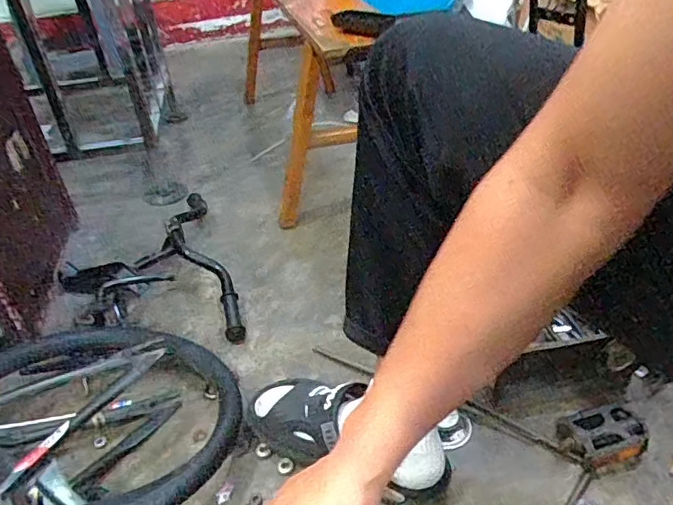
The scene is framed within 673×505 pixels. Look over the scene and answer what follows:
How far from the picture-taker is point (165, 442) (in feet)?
2.375

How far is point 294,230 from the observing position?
1.157 metres

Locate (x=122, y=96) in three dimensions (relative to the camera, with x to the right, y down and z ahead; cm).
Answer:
(-58.2, -42.3, 144.9)

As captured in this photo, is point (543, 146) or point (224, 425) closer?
point (543, 146)

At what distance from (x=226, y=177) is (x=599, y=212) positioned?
1127mm

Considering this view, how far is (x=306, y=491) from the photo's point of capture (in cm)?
39.1

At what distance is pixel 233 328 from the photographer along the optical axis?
0.881 m

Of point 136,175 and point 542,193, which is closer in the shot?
point 542,193

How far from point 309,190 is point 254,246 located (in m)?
0.205

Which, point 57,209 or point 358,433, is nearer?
point 358,433

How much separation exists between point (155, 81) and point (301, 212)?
71.9cm

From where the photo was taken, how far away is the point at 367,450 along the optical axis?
370mm

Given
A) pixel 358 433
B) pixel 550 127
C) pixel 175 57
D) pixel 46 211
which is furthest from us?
pixel 175 57

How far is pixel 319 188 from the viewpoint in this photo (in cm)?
124.4

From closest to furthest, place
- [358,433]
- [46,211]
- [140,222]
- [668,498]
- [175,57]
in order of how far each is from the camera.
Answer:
[358,433], [668,498], [46,211], [140,222], [175,57]

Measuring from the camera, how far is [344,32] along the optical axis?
0.867 meters

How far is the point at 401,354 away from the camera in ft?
1.187

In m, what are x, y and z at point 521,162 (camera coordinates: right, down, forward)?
(0.109, -0.053, 0.321)

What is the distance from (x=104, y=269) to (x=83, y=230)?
17.3cm

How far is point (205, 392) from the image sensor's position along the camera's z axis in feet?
2.603

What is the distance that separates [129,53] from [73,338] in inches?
37.68

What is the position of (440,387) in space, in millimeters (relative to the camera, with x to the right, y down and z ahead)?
(68, 88, 351)

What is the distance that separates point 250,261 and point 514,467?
0.602 meters
